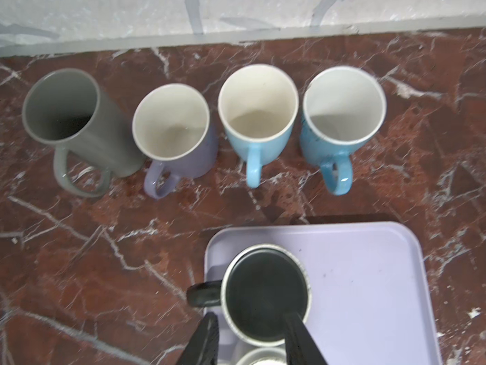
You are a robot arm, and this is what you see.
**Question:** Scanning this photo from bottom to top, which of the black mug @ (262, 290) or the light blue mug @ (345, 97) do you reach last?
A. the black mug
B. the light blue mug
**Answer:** B. the light blue mug

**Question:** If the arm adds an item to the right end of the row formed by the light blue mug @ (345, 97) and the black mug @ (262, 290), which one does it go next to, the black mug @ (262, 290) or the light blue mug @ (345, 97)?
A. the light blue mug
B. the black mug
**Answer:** A. the light blue mug

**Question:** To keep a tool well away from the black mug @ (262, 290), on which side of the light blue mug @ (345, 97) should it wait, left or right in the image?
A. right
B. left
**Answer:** A. right

